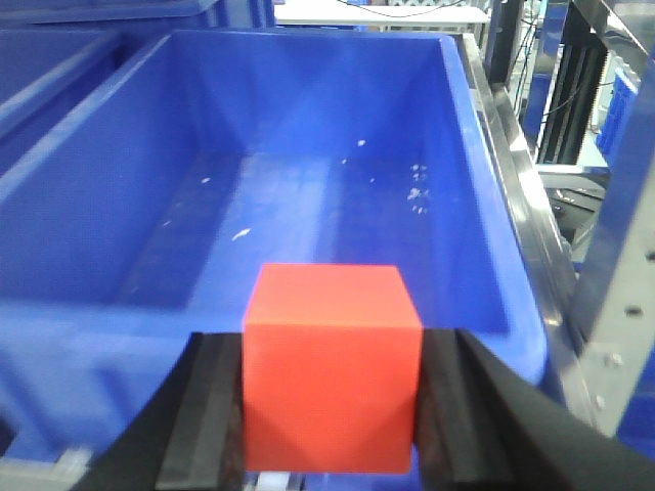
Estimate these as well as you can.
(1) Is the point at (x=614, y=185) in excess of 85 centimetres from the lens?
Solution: no
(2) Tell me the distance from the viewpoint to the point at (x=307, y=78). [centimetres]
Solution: 63.8 centimetres
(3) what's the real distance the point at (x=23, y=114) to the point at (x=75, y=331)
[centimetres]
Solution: 28.8 centimetres
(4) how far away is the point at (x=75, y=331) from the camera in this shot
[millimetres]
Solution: 265 millimetres
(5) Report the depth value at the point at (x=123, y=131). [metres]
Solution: 0.501 metres
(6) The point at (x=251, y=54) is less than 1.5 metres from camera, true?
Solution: yes
